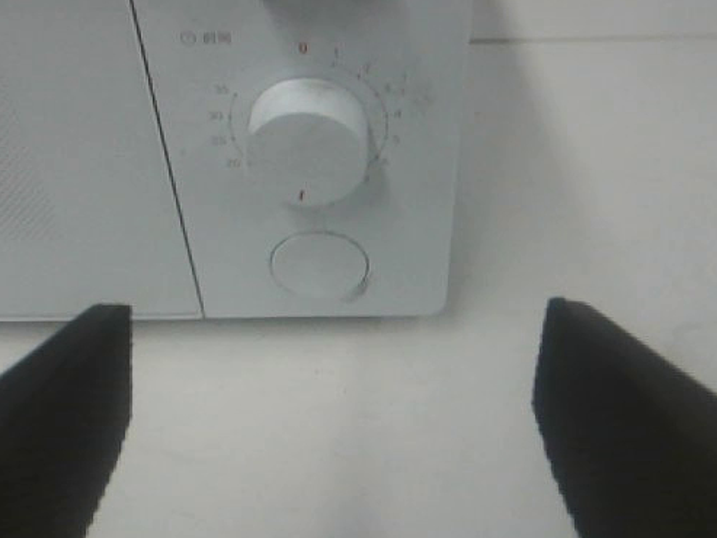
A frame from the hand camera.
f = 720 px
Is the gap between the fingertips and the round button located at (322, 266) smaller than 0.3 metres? Yes.
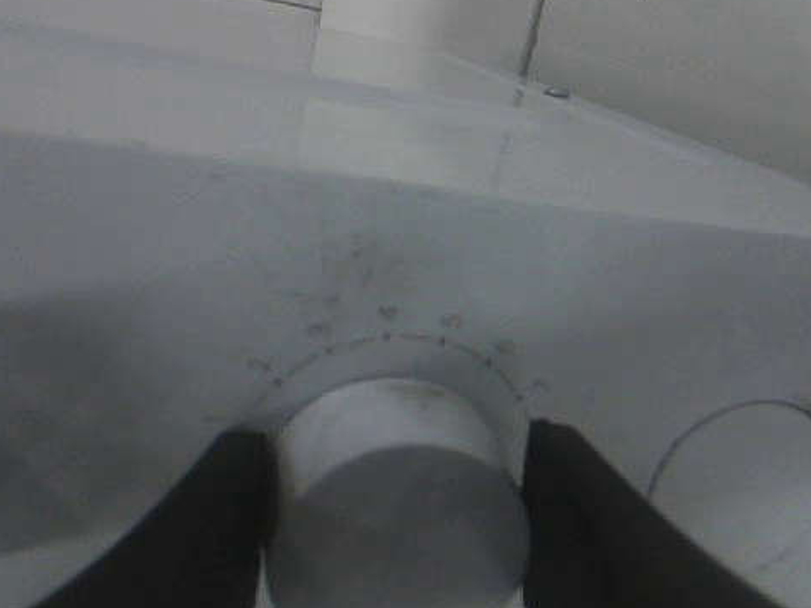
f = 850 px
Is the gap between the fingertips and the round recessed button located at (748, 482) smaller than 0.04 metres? No.
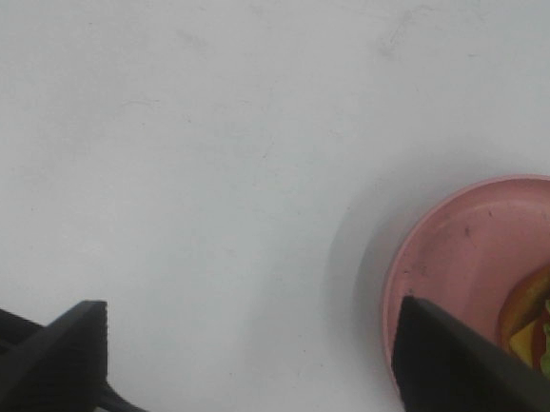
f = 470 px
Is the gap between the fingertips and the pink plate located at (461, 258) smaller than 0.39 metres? Yes.
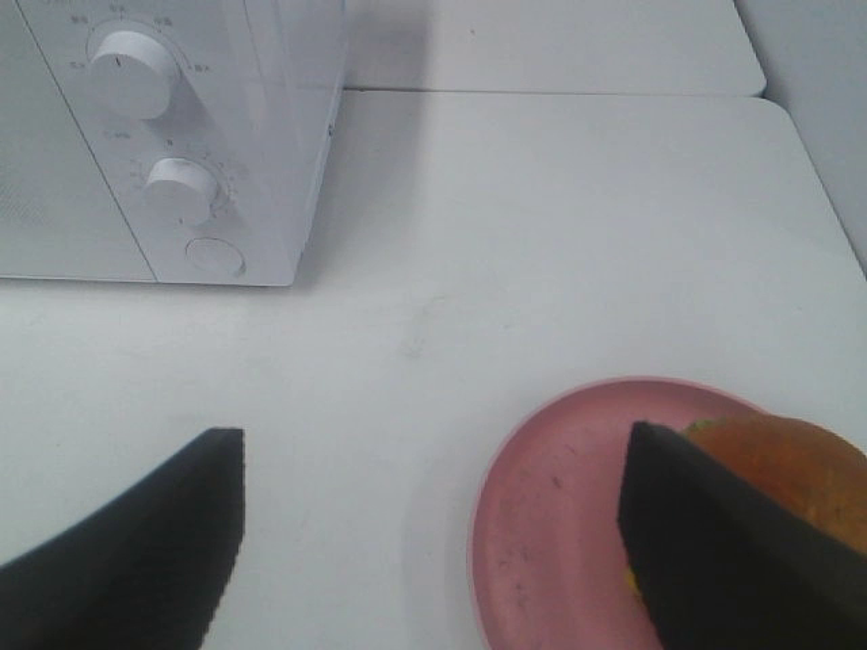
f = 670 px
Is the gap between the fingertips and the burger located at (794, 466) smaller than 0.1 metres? No.
